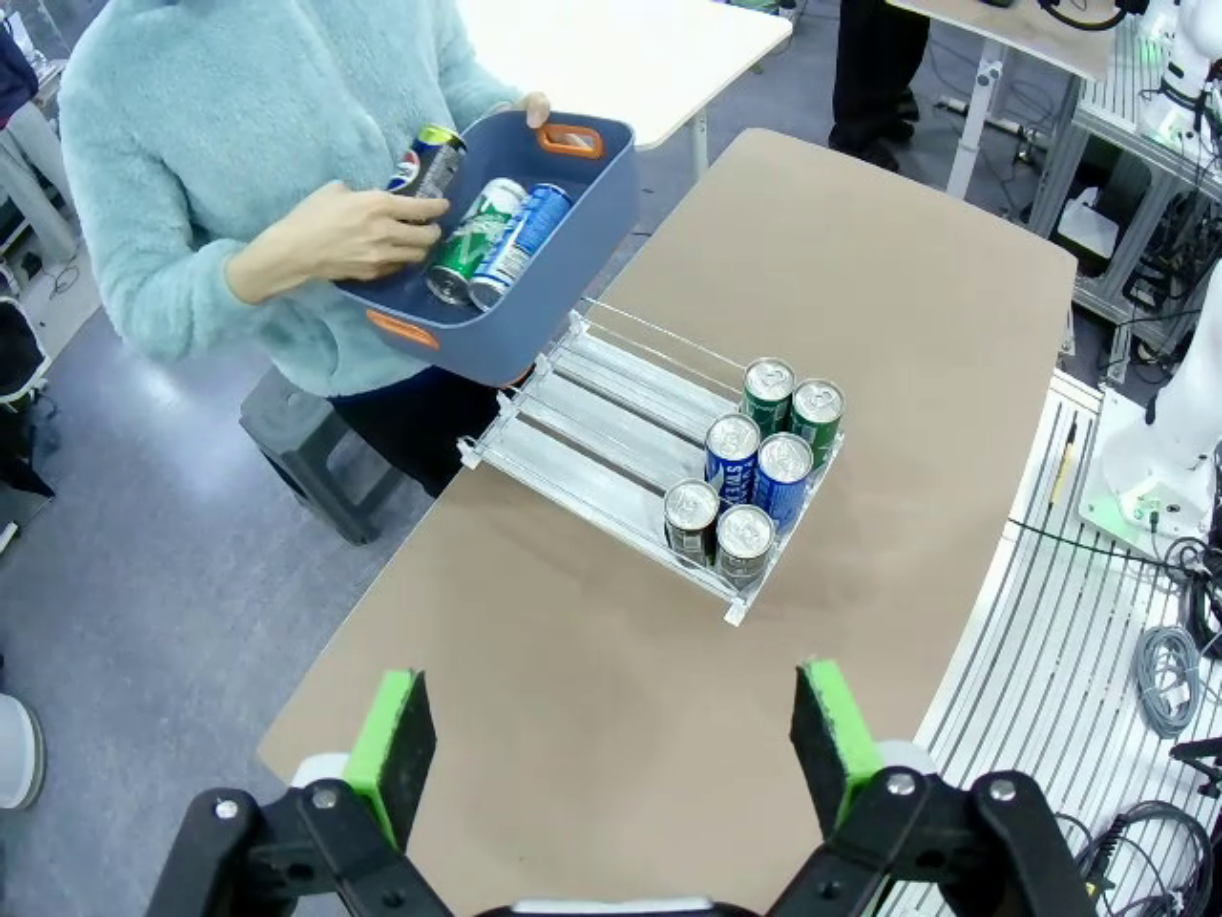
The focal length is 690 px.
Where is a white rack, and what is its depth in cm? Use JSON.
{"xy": [604, 428], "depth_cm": 81.4}
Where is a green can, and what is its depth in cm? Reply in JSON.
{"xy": [770, 381], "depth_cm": 65.8}
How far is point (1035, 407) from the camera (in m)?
0.763
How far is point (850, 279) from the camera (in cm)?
88.2
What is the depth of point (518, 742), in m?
0.660
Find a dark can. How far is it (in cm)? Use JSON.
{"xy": [430, 163], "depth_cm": 62.8}
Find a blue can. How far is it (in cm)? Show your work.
Pixel: (787, 457)
Opposite edges: (757, 478), (807, 485)
Apparent span = √((807 - 757)² + (485 - 478)²) = 50 px
Real span ≈ 4.6 cm
Depth = focal length · real span / apparent span = 690 · 4.6 / 50 = 63.5 cm
